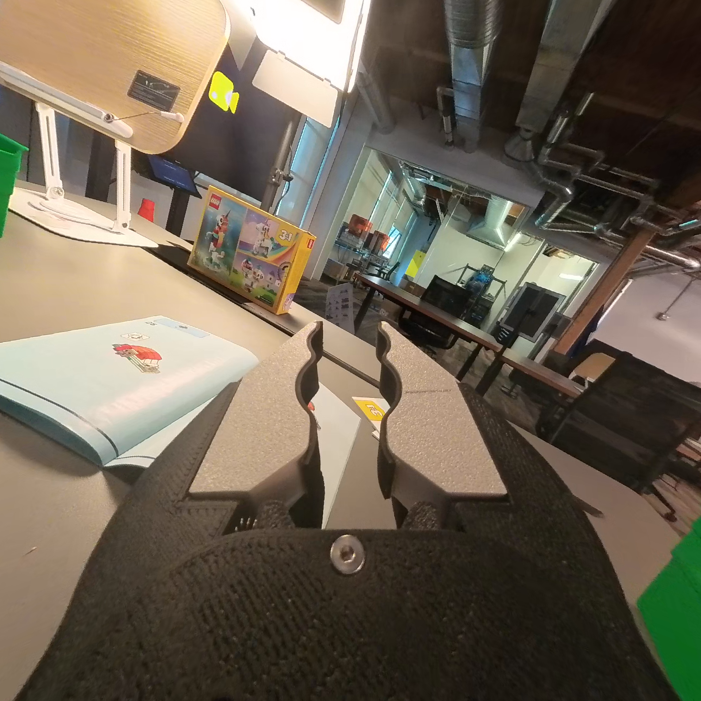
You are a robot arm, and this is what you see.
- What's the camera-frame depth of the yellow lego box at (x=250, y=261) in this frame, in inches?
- 19.2 in
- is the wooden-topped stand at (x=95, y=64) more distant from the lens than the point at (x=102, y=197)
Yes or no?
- No
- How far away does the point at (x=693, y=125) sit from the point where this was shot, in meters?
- 2.714 m
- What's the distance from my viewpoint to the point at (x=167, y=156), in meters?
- 1.459 m
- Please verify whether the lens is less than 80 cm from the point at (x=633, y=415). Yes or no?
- No
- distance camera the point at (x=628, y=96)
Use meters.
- 2.792 m
